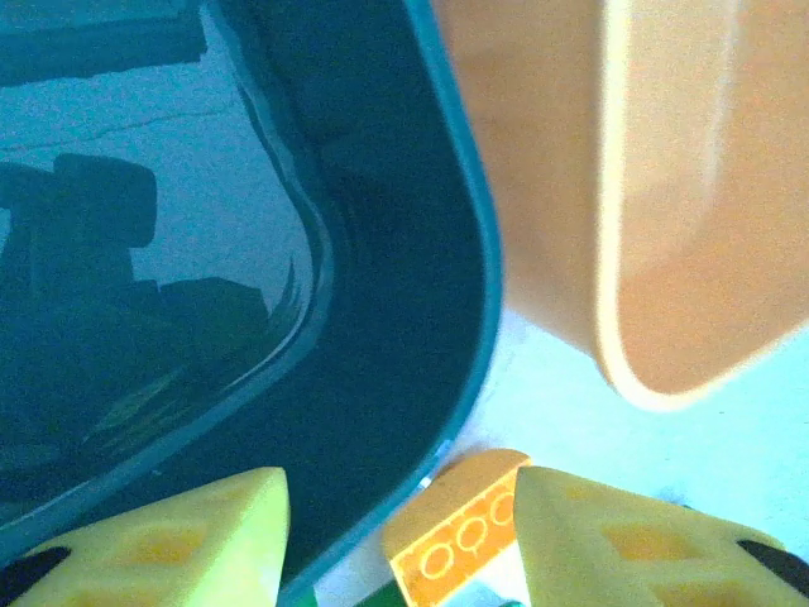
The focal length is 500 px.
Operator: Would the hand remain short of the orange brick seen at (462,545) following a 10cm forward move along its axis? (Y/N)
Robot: N.
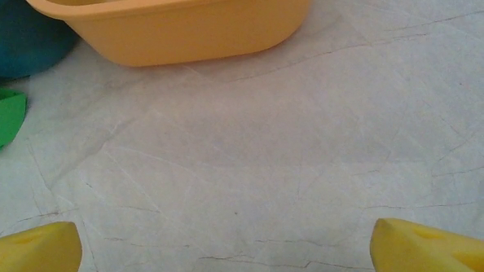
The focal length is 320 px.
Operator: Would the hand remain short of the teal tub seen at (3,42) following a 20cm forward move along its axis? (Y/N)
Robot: N.
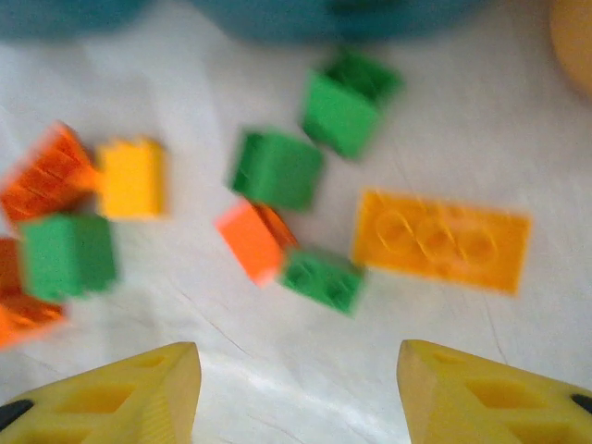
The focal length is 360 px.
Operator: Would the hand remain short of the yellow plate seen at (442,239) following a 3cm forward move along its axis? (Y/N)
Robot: Y.
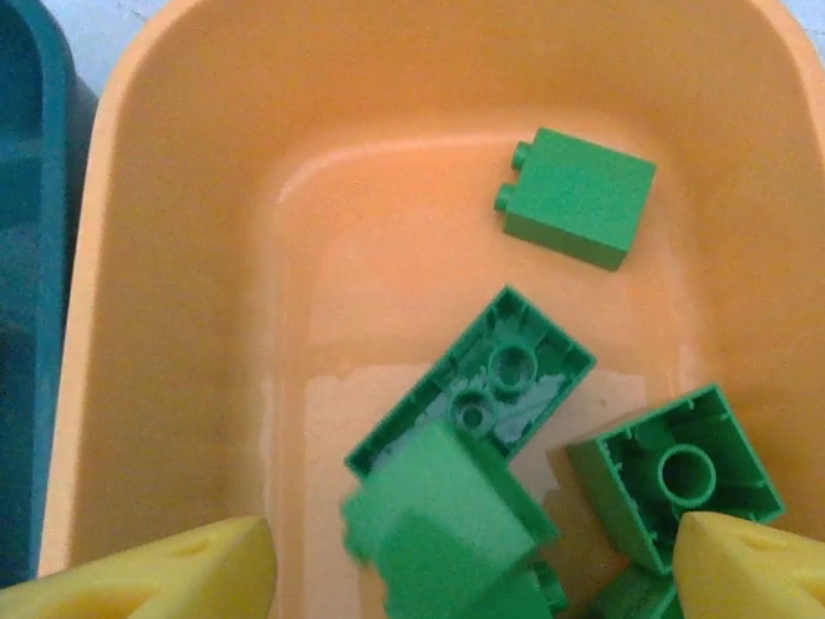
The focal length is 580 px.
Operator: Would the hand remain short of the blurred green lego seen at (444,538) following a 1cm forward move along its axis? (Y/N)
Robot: Y.
